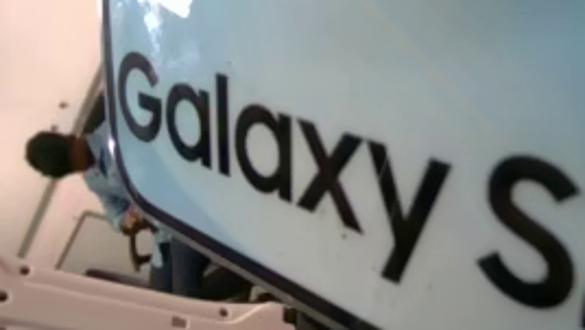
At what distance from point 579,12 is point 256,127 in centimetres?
2.8

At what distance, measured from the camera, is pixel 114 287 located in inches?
15.68

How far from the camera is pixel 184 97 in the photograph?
6.2 centimetres

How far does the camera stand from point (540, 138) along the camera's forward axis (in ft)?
0.121

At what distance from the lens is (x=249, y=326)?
15.95 inches

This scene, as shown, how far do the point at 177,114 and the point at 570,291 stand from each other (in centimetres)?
3.8

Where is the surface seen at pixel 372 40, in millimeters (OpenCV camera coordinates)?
(5, -8, 44)

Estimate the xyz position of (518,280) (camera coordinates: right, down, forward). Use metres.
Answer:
(0.013, 0.007, 0.040)

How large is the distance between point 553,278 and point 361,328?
0.018 meters

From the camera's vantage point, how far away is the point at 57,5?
281.2 cm

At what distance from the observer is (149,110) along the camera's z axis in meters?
0.068

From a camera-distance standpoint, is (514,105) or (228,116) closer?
(514,105)

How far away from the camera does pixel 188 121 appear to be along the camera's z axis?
63 millimetres

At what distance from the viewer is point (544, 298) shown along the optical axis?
3.9 cm

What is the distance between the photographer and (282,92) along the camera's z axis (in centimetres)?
5.2

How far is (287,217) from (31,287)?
358 millimetres

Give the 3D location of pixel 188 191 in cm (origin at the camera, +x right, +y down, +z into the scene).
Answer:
(-0.9, 0.2, 6.6)
